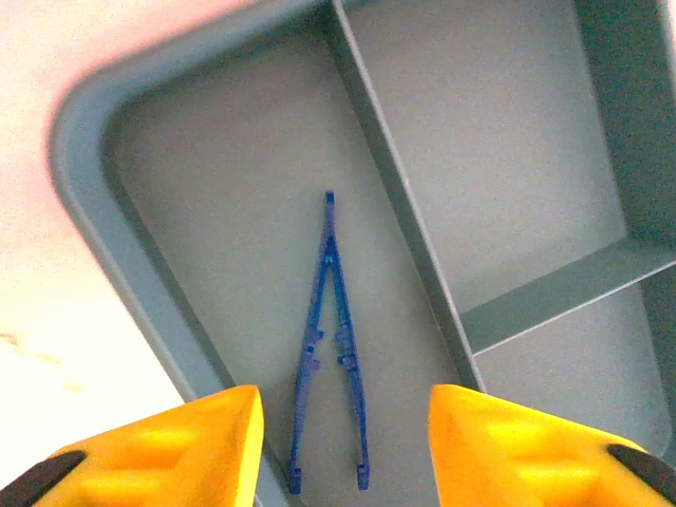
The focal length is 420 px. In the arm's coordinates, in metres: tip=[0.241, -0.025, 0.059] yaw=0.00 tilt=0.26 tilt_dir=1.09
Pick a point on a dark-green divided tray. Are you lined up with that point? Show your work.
Dark-green divided tray: pixel (91, 211)
Spot straight below the gripper: (328, 330)
Offset right in the picture ~ -0.057 m
Offset up in the picture ~ 0.044 m
Picture right, in the arm's axes = (cos(yaw), sin(yaw)) = (cos(0.00), sin(0.00)) = (1.000, 0.000)
Picture up, in the arm's axes = (-sin(yaw), cos(yaw)) = (0.000, 1.000)
Move = offset right * picture right + offset up * picture up = -0.057 * (1.000, 0.000) + 0.044 * (0.000, 1.000) = (-0.057, 0.044) m
Target = tip + move = (0.241, -0.025) + (-0.057, 0.044) = (0.184, 0.019) m
Length of the move = sqrt((-0.057)**2 + 0.044**2) = 0.072 m
Lined up (within 0.02 m)? 0.072 >= 0.02, so no
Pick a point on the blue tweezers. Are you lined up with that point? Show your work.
Blue tweezers: pixel (346, 334)
Spot straight below the gripper: (328, 330)
Offset right in the picture ~ 0.006 m
Offset up in the picture ~ -0.001 m
Picture right, in the arm's axes = (cos(yaw), sin(yaw)) = (cos(0.00), sin(0.00)) = (1.000, 0.000)
Picture up, in the arm's axes = (-sin(yaw), cos(yaw)) = (0.000, 1.000)
Move = offset right * picture right + offset up * picture up = 0.006 * (1.000, 0.000) + (-0.001) * (0.000, 1.000) = (0.006, -0.001) m
Target = tip + move = (0.241, -0.025) + (0.006, -0.001) = (0.247, -0.026) m
Length of the move = sqrt(0.006**2 + (-0.001)**2) = 0.006 m
Lined up (within 0.02 m)? 0.006 < 0.02, so yes
